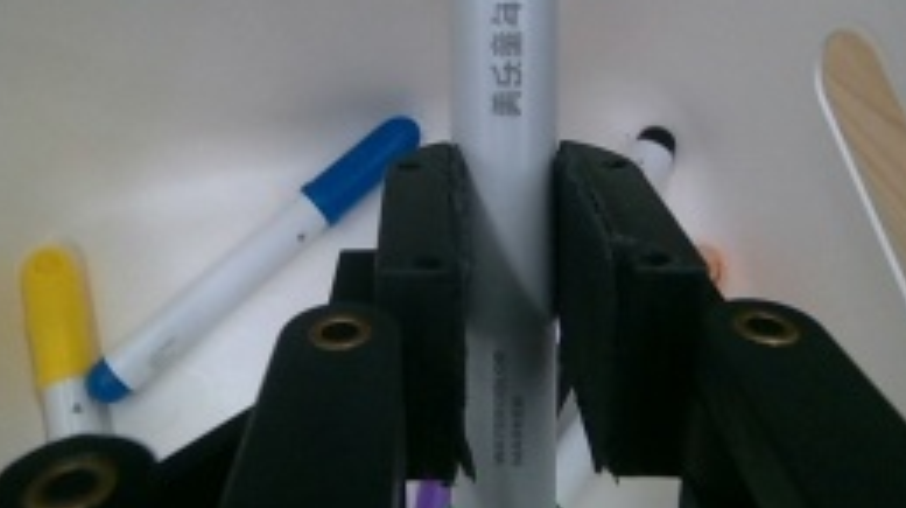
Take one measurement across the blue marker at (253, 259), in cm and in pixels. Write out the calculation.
Physical size ≈ 13.4 cm
Edge pixels: (95, 397), (412, 122)
Size in the image = √((412 - 95)² + (397 - 122)²) = 420 px
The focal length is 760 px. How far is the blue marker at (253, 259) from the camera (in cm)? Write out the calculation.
Depth = focal length · physical size / size in the image = 760 · 13.4 / 420 = 24.2 cm
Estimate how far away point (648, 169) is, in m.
0.263
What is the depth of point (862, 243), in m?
0.191
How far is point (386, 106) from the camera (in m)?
0.263
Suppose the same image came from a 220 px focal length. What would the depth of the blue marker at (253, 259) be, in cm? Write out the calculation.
Depth = focal length · physical size / size in the image = 220 · 13.4 / 420 = 7.0 cm
